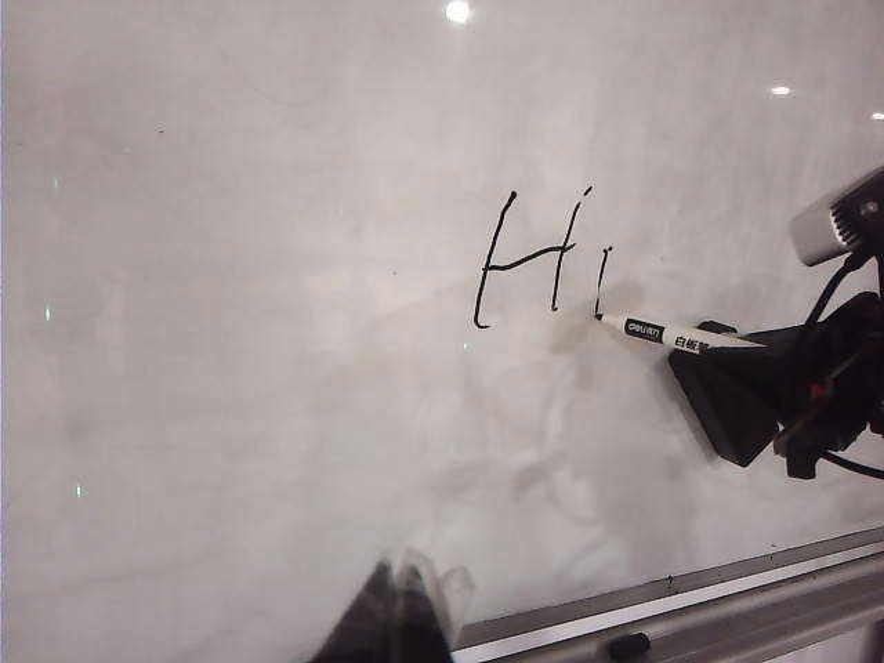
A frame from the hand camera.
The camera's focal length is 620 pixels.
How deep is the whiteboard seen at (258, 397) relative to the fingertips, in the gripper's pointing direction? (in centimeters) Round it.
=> Approximately 23 centimeters.
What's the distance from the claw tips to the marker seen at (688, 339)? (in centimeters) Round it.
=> Approximately 33 centimeters.
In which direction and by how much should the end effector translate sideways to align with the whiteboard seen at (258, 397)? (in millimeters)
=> 103 millimeters left.
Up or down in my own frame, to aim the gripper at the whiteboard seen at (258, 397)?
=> Down.
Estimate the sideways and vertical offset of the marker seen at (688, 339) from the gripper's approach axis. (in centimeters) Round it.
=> 15 centimeters right and 11 centimeters down.
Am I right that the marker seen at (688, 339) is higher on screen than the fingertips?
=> Yes.
